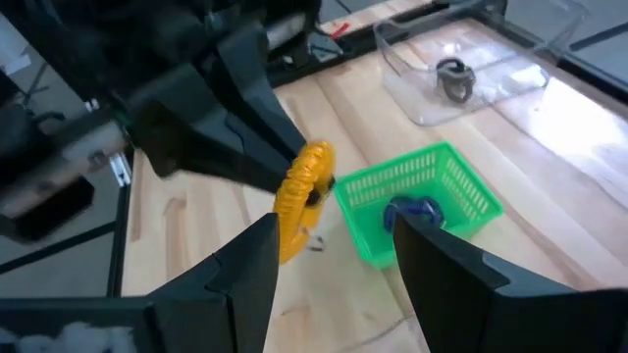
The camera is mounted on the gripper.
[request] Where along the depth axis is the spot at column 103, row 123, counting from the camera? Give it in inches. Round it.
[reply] about 5 inches
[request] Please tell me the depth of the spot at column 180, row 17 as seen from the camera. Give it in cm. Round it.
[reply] about 12 centimeters
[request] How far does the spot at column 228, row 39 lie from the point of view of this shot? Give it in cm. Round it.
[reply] about 13 centimeters
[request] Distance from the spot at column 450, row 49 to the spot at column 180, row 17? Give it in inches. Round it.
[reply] about 23 inches
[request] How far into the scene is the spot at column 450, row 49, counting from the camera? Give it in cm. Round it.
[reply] about 59 centimeters
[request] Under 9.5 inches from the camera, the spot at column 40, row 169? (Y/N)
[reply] Y
